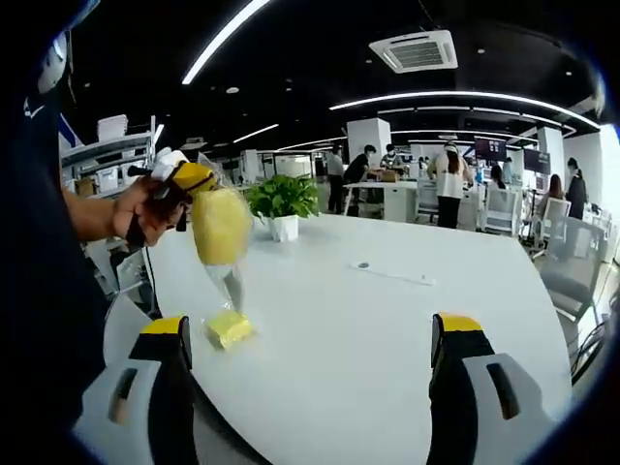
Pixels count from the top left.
Question: Advising a photographer using on-camera flash on two matching objects: which risks being underexposed, the potted plant or the smaller yellow block at (231,325)?
(A) the potted plant (B) the smaller yellow block
Answer: A

Question: For a product photo, which of the potted plant or the round yellow silicone block at (220,212) would fit in the smaller light tent?
(A) the round yellow silicone block (B) the potted plant
Answer: A

Question: If you moved each item into the custom-cut foam slot meant for the other, which would refuse to go in, the potted plant or the round yellow silicone block at (220,212)?
(A) the potted plant (B) the round yellow silicone block
Answer: A

